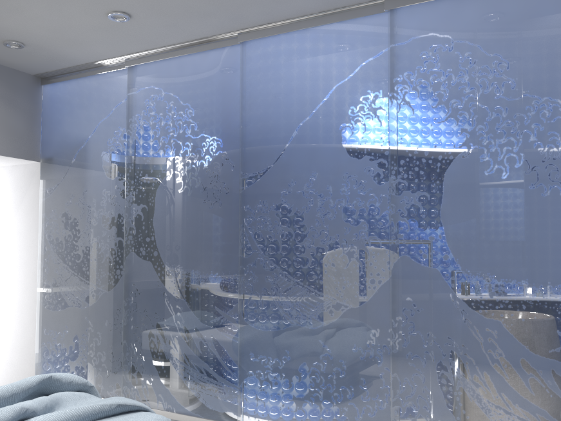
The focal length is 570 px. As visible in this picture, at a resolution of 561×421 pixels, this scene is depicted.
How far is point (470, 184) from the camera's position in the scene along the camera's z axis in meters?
3.16

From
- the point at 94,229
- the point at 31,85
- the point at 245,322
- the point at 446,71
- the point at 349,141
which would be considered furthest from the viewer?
the point at 31,85

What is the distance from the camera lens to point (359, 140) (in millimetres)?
3503

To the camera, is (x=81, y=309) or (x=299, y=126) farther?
(x=81, y=309)

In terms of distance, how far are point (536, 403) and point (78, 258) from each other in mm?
3469

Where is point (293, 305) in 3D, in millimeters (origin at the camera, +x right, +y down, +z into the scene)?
(82, 605, 3644)

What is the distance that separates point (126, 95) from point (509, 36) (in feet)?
9.23

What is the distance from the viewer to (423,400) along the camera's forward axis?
3204 mm

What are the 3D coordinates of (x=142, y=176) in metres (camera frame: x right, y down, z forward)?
(-1.05, -0.26, 4.34)

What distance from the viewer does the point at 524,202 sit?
3.02 m

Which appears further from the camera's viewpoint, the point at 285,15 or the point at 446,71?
the point at 285,15

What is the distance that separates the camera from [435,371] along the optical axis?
3.19 m

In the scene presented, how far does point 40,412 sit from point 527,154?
270cm

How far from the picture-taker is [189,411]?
4008 millimetres

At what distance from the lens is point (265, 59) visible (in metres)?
3.86

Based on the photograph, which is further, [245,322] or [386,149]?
[245,322]

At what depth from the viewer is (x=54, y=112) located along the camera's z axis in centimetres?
489

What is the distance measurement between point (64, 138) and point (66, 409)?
9.41ft

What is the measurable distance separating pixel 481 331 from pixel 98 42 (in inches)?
127

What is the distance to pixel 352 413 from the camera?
11.2 feet

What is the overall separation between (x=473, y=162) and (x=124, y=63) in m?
2.82

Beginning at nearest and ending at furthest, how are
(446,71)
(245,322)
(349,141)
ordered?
(446,71) < (349,141) < (245,322)

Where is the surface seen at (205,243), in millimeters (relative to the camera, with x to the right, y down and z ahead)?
(-534, 233, 4028)
